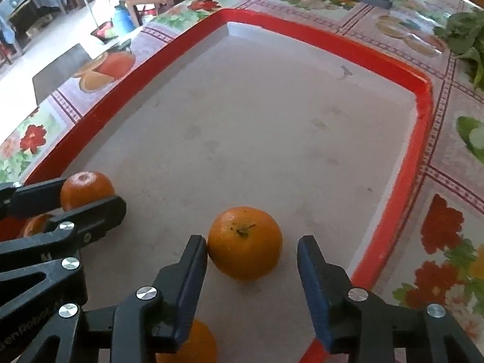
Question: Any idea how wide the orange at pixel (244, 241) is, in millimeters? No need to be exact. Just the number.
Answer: 34

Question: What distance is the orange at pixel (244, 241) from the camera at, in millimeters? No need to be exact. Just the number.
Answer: 115

